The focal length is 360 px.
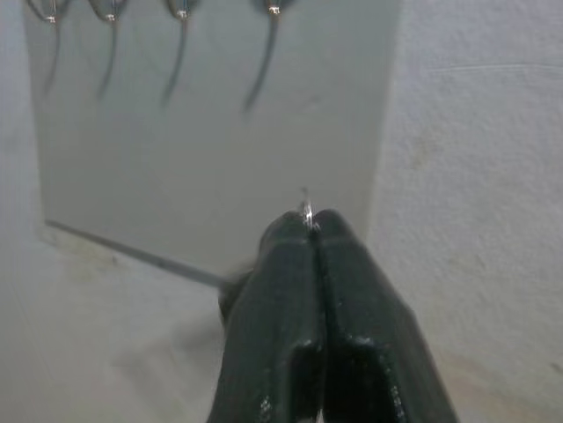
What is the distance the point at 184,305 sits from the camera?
23.5 centimetres

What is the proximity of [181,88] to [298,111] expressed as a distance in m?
0.071

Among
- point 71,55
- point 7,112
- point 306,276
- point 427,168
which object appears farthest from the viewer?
point 7,112

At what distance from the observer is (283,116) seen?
0.174 m

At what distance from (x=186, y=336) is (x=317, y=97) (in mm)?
176

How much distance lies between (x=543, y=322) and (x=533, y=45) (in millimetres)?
108

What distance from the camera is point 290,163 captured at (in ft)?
0.581

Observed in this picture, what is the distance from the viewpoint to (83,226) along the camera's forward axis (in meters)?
0.265

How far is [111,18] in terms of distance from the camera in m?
0.211

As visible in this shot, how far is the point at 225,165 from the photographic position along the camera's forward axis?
0.193 metres

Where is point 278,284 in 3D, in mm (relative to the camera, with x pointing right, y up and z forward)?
(-1, -13, 63)

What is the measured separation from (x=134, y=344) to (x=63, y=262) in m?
0.090

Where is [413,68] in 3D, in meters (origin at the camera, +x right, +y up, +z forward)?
(0.054, 0.057, 0.145)

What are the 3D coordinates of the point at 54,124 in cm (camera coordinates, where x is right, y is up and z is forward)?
(-16.3, 5.9, 25.5)

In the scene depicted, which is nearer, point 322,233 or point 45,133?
point 322,233

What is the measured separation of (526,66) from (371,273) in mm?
114

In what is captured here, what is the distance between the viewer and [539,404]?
0.154 m

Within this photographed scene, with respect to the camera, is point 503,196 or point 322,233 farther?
point 503,196

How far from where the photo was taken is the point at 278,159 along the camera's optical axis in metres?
0.179

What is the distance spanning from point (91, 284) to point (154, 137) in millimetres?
141

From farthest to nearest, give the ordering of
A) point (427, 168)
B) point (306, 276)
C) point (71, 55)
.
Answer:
point (71, 55) > point (427, 168) > point (306, 276)

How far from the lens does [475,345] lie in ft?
0.526

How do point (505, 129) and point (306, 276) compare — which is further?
point (505, 129)
